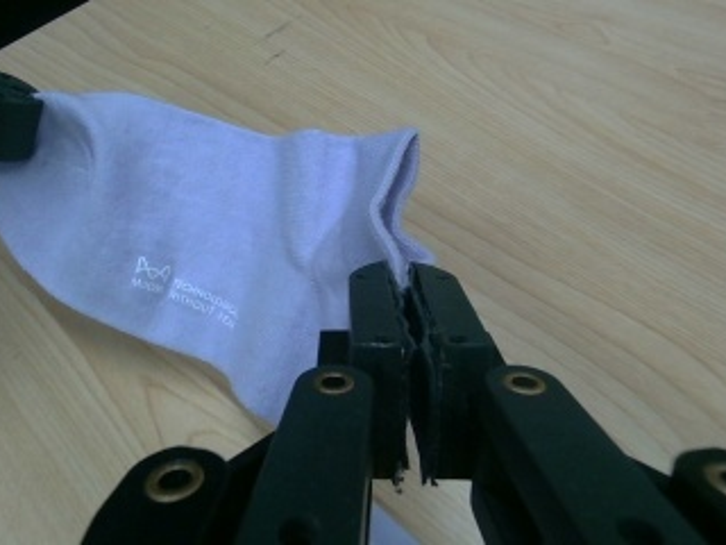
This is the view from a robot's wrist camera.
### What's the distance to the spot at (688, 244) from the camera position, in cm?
around 19.2 centimeters

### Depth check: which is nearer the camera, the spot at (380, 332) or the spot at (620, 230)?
the spot at (380, 332)

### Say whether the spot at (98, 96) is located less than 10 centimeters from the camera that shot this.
no

